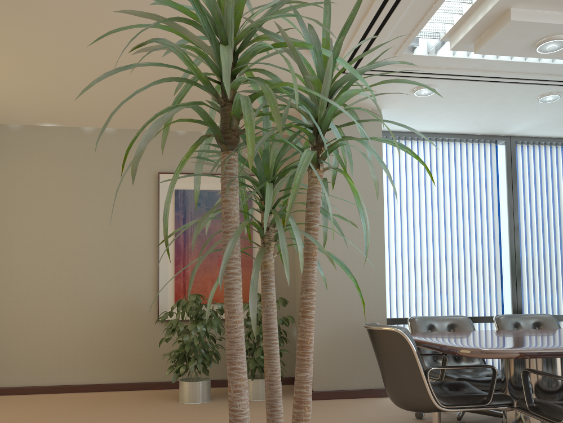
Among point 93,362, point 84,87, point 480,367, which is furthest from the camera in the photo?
point 93,362

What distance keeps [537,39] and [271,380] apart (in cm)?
348

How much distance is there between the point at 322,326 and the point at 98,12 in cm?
336

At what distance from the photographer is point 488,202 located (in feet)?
20.8

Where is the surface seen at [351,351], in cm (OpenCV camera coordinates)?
(72, 144, 500)

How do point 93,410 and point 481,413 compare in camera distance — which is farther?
point 93,410

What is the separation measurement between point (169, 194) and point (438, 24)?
335 centimetres

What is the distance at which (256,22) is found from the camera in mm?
1251

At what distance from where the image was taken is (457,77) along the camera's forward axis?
4.71 meters

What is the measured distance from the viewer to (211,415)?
425 centimetres

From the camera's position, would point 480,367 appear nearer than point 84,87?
Yes

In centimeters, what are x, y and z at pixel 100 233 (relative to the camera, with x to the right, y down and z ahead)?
(-209, 26, 573)

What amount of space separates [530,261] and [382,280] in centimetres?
238

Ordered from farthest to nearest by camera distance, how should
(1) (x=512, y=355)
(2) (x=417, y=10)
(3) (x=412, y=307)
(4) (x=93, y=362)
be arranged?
(3) (x=412, y=307), (4) (x=93, y=362), (2) (x=417, y=10), (1) (x=512, y=355)

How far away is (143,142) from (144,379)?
17.0ft

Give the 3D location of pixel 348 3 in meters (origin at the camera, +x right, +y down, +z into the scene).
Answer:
(0.45, -1.41, 3.58)

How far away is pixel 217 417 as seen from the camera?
4187mm

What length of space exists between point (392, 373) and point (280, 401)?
1.97 m

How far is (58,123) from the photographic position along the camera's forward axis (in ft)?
18.9

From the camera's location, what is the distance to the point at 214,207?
1.29 metres

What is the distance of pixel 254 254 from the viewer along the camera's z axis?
5.94 metres

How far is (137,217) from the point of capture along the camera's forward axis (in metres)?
5.83
